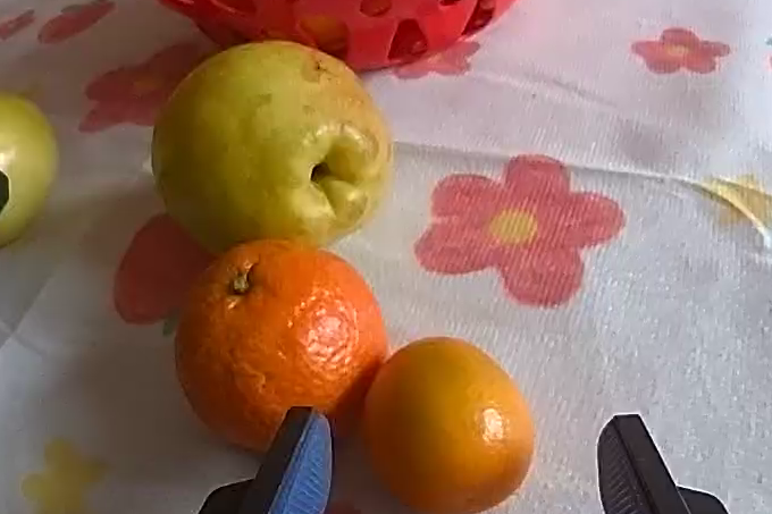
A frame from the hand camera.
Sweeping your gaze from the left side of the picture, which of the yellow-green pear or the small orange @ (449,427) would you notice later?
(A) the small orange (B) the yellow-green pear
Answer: A
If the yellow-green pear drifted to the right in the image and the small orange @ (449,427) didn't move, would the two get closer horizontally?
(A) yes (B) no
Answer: A
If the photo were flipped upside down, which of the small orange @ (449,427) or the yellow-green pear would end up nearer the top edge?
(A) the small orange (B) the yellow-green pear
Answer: A
